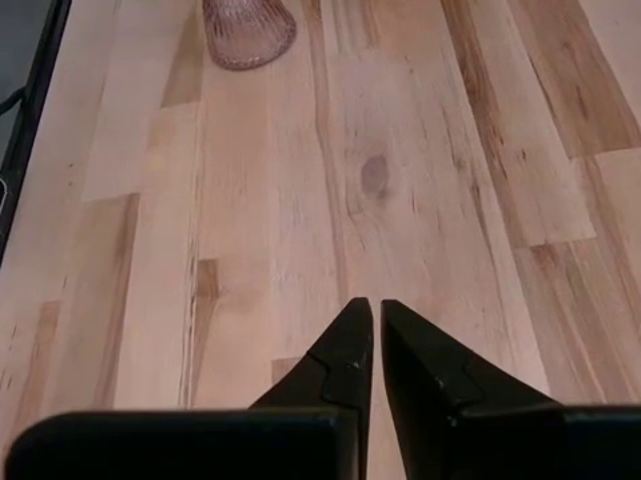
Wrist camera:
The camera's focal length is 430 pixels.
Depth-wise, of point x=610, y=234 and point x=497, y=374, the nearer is point x=497, y=374.
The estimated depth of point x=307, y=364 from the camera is seven centimetres.
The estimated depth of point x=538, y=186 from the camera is twenty-four centimetres.
